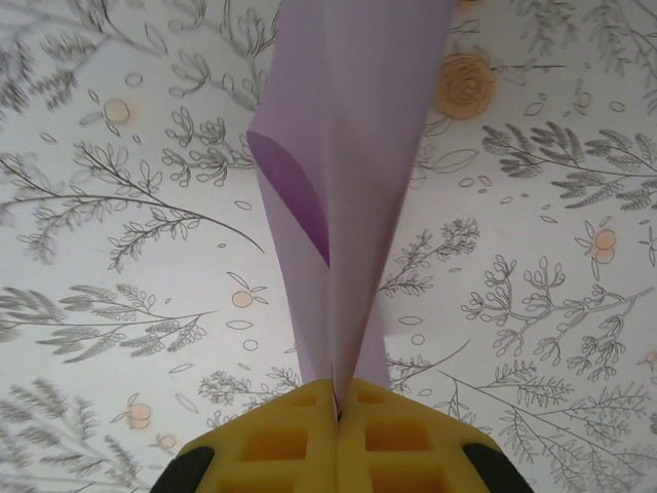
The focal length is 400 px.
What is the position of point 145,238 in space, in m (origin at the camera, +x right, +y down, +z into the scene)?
(-0.077, -0.003, 0.166)

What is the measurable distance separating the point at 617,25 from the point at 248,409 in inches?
9.32

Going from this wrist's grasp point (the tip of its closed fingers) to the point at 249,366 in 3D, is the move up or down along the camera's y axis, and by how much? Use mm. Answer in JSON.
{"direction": "down", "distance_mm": 20}

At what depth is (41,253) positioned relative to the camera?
16.2cm

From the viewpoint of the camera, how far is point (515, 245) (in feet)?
0.617

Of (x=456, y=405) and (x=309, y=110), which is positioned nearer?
(x=309, y=110)

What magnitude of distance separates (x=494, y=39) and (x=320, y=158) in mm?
86

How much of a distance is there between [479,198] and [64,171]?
0.173 m

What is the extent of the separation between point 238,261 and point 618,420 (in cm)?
22.8

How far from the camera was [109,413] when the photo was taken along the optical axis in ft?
0.602

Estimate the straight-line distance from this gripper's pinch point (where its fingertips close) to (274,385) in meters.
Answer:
0.106

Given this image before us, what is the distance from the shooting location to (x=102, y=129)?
6.04 inches

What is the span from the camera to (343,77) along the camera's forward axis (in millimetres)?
162

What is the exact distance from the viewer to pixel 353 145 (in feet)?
0.539

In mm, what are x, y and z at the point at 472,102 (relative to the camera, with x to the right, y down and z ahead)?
(60, -61, 169)

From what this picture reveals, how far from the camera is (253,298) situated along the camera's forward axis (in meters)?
0.178

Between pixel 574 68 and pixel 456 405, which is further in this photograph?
pixel 456 405

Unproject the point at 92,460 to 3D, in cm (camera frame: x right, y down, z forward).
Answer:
(-11.4, 10.2, 18.9)

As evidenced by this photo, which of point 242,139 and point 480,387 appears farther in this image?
point 480,387

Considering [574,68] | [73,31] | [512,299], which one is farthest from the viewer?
[512,299]

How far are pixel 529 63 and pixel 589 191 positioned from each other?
2.62 inches

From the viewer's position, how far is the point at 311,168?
172 mm

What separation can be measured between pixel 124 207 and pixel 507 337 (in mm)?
187

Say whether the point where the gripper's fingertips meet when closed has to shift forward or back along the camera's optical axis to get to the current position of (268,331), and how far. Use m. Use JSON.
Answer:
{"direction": "forward", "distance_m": 0.090}

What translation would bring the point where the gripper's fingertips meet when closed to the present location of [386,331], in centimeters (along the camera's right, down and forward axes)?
(2.5, 0.5, 9.7)

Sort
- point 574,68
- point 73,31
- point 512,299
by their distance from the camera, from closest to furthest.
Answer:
point 73,31, point 574,68, point 512,299

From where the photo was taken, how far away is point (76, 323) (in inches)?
6.73
